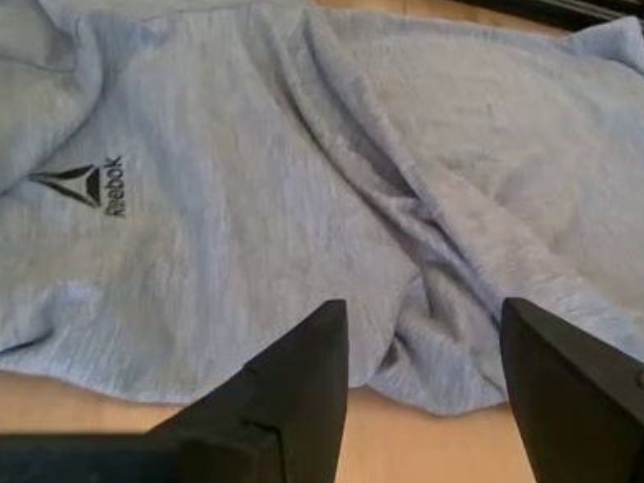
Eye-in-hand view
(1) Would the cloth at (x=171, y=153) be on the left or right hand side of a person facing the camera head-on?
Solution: Right.
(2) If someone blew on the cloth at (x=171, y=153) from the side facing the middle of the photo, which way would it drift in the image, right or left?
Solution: Left.
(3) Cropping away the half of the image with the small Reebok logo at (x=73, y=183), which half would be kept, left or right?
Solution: Right.
